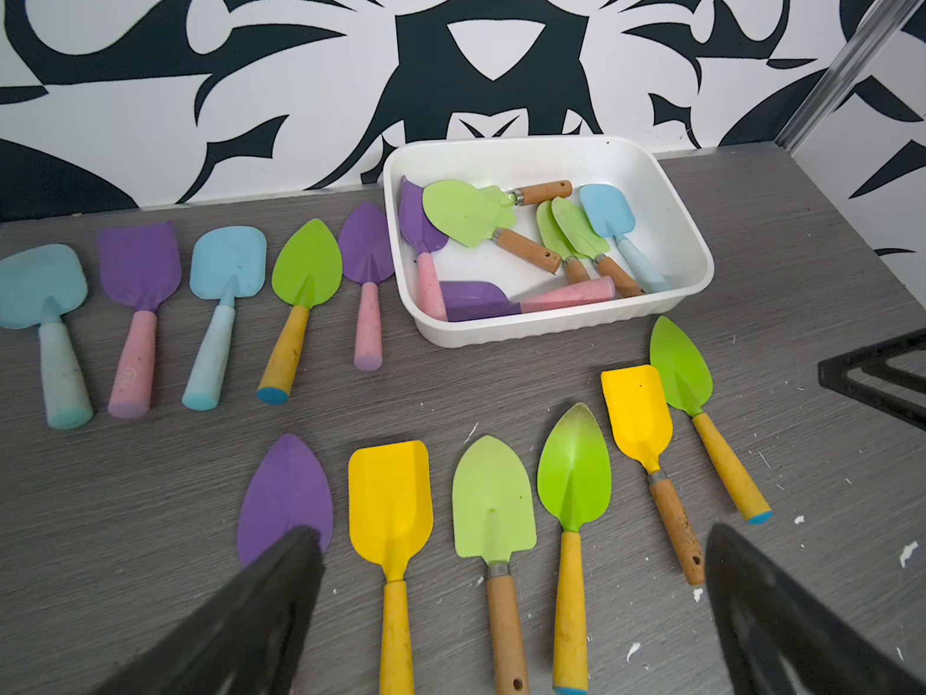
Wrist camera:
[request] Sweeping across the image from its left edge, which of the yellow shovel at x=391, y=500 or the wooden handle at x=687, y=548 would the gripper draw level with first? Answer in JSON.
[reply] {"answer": "the yellow shovel"}
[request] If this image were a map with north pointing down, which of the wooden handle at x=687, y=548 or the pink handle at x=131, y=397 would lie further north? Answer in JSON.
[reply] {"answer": "the wooden handle"}
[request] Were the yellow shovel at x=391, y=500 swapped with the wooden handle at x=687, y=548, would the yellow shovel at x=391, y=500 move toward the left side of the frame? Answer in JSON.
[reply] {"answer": "no"}
